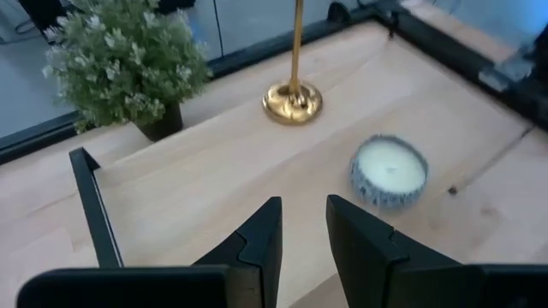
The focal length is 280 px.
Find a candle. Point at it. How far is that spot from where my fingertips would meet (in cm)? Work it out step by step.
Where the fingertips would meet: at (302, 205), depth ~ 11.0 cm
Candle: at (389, 166), depth ~ 22.8 cm
Forward = object depth - fingertip depth = 22.8 - 11.0 = 11.8 cm
Right of the fingertips ~ 8.3 cm
Down from the fingertips ~ -1.1 cm
Distance = sqrt(forward**2 + right**2 + down**2) = sqrt(11.8**2 + 8.3**2 + (-1.1)**2) = 14.5 cm
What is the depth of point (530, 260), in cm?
35.4
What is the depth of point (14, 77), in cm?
185.9
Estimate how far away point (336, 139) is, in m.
0.28
